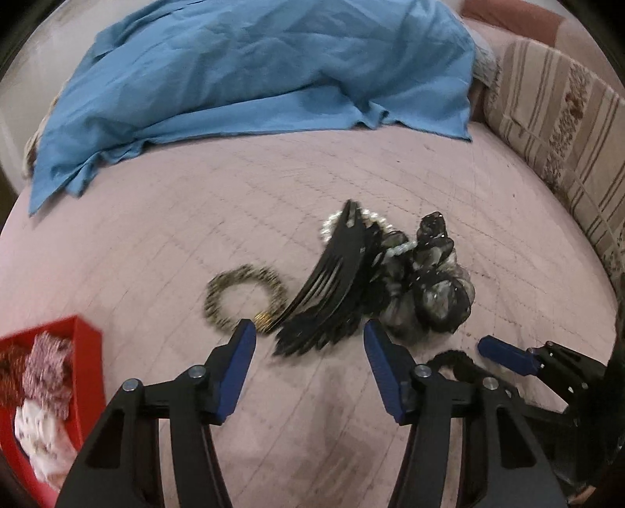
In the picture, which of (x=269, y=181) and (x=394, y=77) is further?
(x=394, y=77)

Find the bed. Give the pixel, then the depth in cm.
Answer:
[156, 235], 20.6 cm

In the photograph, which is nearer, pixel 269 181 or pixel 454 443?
pixel 454 443

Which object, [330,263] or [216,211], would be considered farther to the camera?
[216,211]

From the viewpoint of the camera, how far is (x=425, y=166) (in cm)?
29.0

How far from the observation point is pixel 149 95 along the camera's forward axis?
25.2 cm

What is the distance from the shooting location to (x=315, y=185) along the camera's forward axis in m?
0.252

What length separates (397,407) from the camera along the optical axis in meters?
0.064

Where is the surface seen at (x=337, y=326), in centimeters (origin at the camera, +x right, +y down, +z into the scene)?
(1.8, 4.3, 15.3)

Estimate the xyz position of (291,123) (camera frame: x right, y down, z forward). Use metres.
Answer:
(-0.030, -0.219, 0.335)

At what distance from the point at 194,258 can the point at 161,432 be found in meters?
0.147

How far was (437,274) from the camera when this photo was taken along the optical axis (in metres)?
0.142

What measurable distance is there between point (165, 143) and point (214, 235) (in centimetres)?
26.7

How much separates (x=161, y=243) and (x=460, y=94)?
0.590 metres

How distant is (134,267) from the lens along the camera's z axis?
0.603ft

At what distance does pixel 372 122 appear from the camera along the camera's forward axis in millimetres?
347

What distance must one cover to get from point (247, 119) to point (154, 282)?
28.9 centimetres

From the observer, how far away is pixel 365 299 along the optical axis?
152 millimetres
